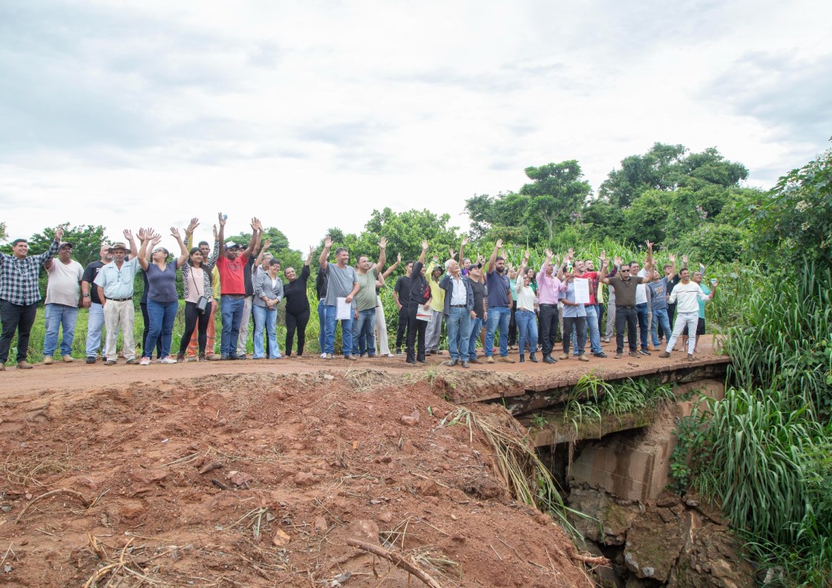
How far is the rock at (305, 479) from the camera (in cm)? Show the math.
Opposite edges: (293, 478), (318, 480)
Physical span ≈ 18.7 cm
Span in the image = √((318 − 293)² + (480 − 478)²) = 25 px
Focal length ≈ 580 px
Distance from the camera = focal length × physical span ÷ span in the image = 580 × 18.7 ÷ 25 = 433.8 cm
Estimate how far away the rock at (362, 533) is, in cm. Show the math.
Opposite edges: (350, 531), (379, 531)
Physical span ≈ 18.5 cm
Span in the image = 379 − 350 = 29 px
Distance from the camera = focal length × physical span ÷ span in the image = 580 × 18.5 ÷ 29 = 370.0 cm
